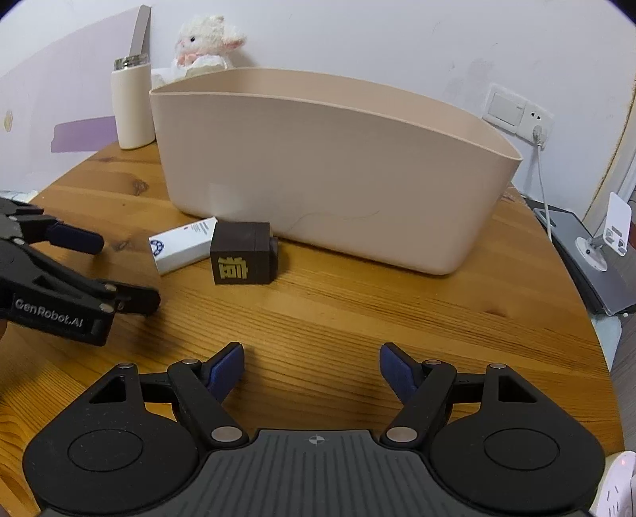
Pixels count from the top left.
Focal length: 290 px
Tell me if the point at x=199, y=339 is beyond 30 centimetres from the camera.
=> No
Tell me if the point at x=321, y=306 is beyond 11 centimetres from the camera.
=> Yes
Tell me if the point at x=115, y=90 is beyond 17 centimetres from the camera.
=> Yes
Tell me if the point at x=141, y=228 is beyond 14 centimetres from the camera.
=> Yes
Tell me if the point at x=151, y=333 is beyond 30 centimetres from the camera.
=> No
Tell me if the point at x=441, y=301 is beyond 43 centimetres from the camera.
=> No
